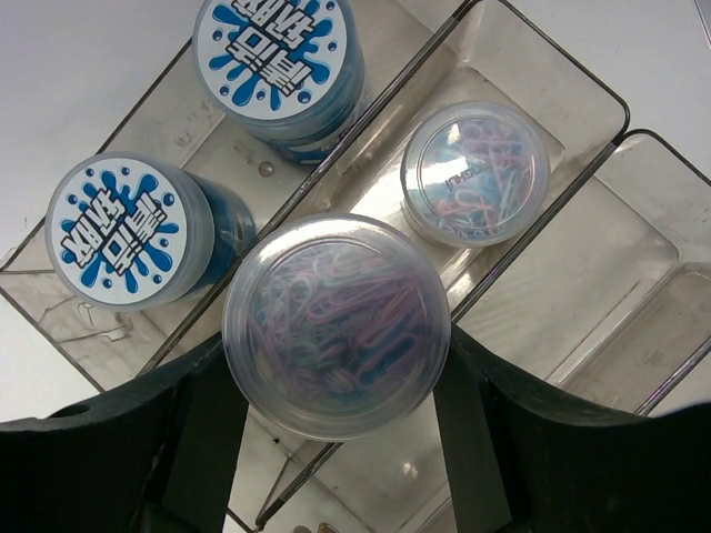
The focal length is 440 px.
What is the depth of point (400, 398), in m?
0.114
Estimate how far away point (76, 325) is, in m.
0.196
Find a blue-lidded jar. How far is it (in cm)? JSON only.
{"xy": [280, 63], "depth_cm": 16.5}
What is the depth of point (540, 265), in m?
0.228
